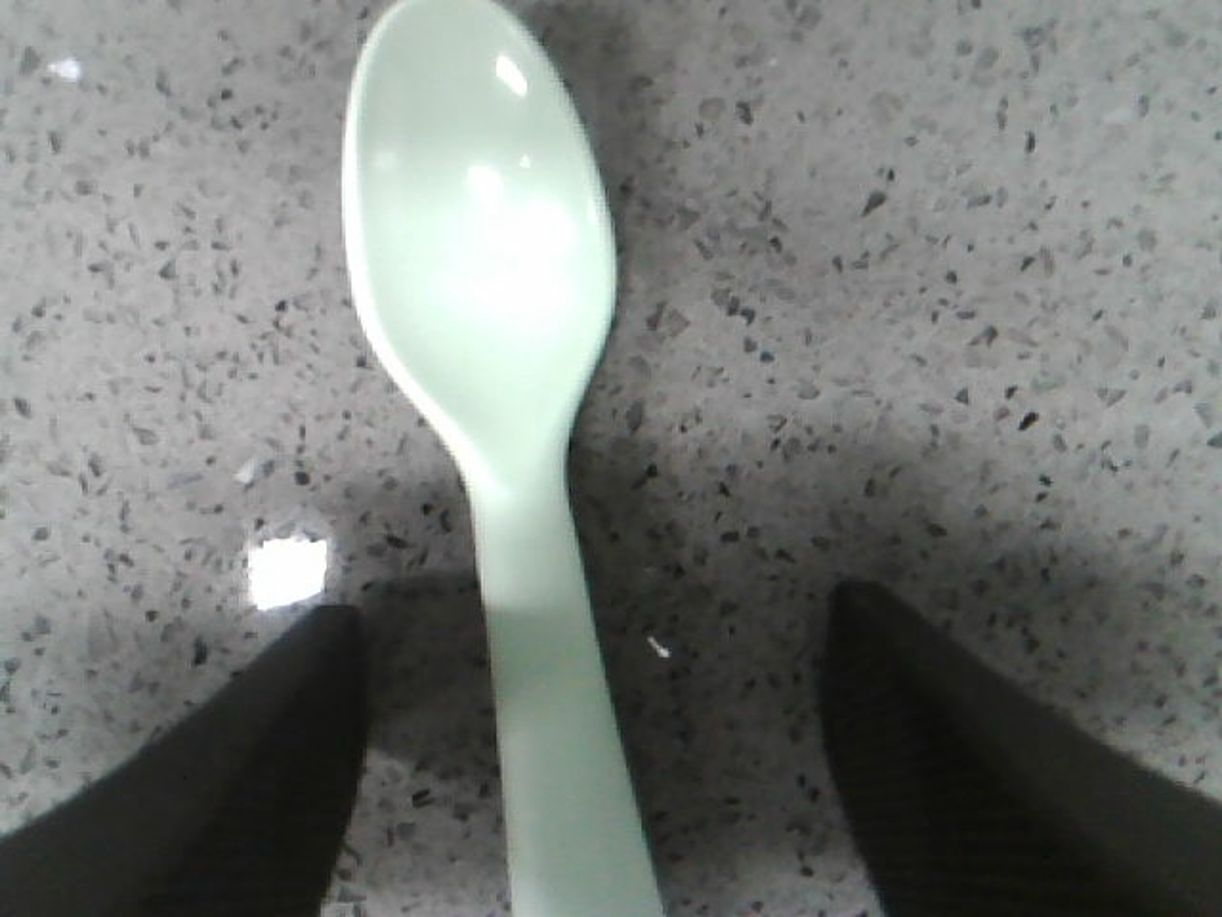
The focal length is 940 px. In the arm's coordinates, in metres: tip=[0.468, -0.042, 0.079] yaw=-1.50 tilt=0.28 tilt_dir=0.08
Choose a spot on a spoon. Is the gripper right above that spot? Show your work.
Spoon: pixel (478, 220)
Where the gripper would land: (591, 646)
Offset right in the picture ≈ -0.015 m
Offset up in the picture ≈ 0.055 m
Picture right, in the arm's axes = (cos(yaw), sin(yaw)) = (cos(-1.50), sin(-1.50)) = (0.071, -0.997)
Picture up, in the arm's axes = (-sin(yaw), cos(yaw)) = (0.997, 0.071)
Move = offset right × picture right + offset up × picture up = -0.015 × (0.071, -0.997) + 0.055 × (0.997, 0.071) = (0.054, 0.019) m
Goal = tip + move = (0.468, -0.042) + (0.054, 0.019) = (0.522, -0.023) m
Distance to move = √(0.054² + 0.019²) = 0.057 m
Lined up (within 0.02 m)? 0.057 ≥ 0.02, so no
